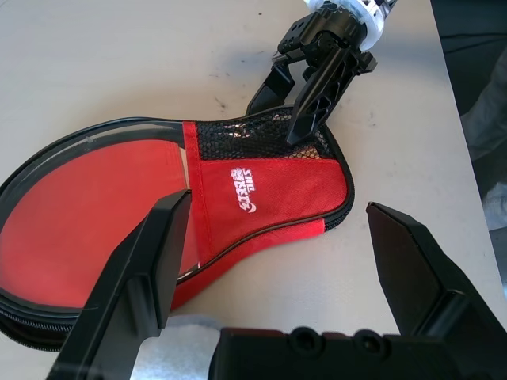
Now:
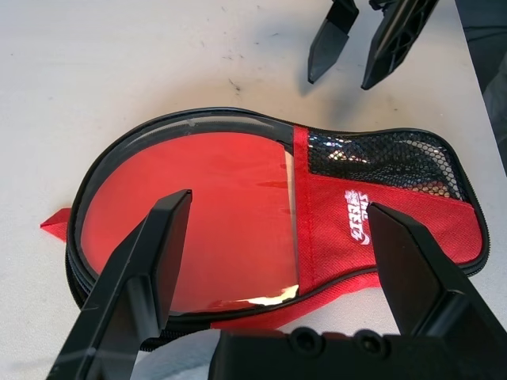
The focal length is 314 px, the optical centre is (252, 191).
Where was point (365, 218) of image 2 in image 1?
[251, 190]
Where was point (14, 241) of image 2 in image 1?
out of view
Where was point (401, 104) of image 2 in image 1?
hidden
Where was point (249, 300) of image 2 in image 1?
hidden
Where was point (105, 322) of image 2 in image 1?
on the gripper
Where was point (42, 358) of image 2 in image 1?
out of view
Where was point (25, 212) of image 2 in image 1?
out of view
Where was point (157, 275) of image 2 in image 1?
on the gripper
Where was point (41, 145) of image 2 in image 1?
out of view
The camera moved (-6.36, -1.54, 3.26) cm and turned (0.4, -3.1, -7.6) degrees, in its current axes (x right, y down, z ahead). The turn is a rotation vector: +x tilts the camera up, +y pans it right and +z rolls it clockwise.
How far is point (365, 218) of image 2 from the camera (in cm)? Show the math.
Match in image 1: (251, 190)
Lens distortion: small
Corrected for the turn = (251, 190) rotated by (-0.4, 3.1, 7.6) degrees = (268, 193)
Parallax in x = 268 - 365 = -97 px
Pixels from centre = 268 - 252 = 16 px
Depth = (focal length * move right - pixels from centre * move ahead) / parallax = (314 * (-6.36) - 16 * 3.26) / (-97) = (-1997.04 - 52.16) / (-97) = -2049.2 / (-97) = 21.1 cm
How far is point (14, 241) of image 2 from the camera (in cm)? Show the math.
Match in image 1: out of view, so can't triangulate
Depth by eye ~ 23.5 cm
